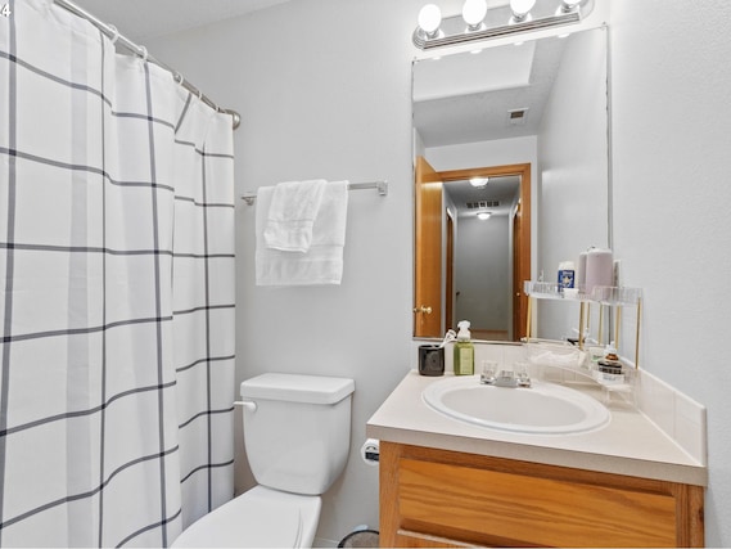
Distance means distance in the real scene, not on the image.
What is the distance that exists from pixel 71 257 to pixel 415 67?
1.32m

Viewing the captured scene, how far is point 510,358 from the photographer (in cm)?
138

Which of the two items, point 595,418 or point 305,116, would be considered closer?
point 595,418

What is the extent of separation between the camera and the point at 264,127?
5.58ft

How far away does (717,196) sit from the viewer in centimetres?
66

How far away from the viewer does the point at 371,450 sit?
3.59 ft

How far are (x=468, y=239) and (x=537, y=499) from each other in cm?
89

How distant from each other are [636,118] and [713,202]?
1.52 ft

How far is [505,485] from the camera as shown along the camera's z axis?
0.82 metres

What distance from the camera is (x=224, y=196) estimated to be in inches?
63.3

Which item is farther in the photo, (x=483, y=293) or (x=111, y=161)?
(x=483, y=293)

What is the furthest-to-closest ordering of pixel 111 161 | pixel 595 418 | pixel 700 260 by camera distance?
pixel 111 161, pixel 595 418, pixel 700 260

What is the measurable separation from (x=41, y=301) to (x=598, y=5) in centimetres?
189

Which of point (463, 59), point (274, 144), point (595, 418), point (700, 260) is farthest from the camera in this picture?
point (274, 144)

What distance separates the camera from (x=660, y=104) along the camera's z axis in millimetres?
875

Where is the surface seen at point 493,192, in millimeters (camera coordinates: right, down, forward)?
(480, -307, 1413)

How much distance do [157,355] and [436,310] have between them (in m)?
0.98

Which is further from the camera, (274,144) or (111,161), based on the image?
(274,144)

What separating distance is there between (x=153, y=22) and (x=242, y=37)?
0.45 m

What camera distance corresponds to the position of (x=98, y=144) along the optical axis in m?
1.04

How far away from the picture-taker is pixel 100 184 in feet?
3.44

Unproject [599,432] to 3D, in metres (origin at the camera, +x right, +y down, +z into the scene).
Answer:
(0.53, 0.36, 0.86)

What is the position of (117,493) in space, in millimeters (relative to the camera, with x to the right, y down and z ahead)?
(-726, 639, 1099)
